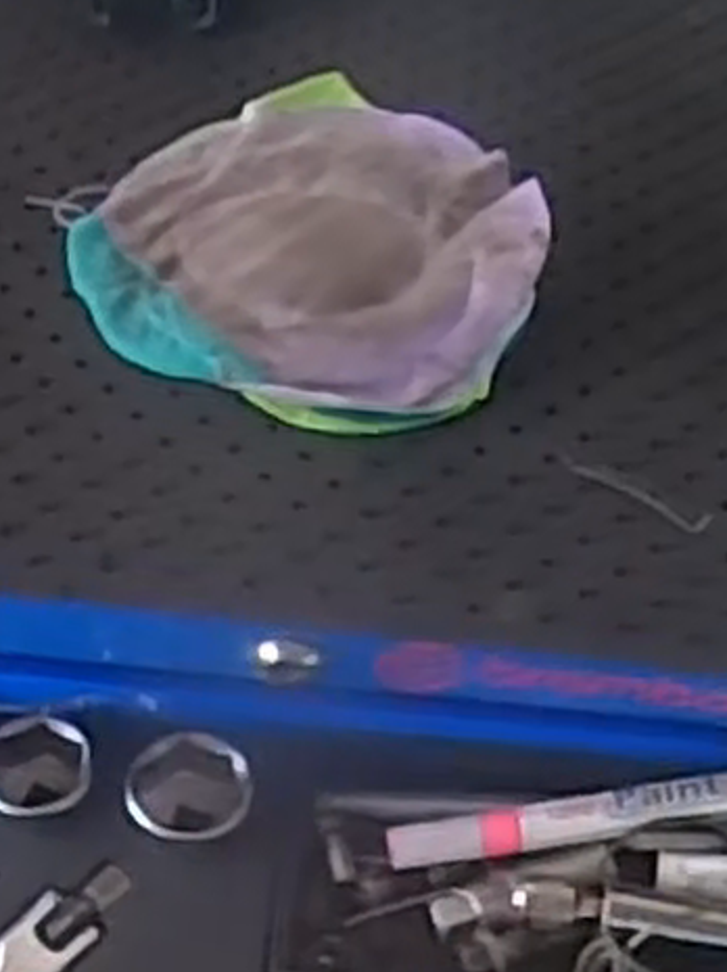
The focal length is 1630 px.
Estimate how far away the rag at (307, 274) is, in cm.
56.6
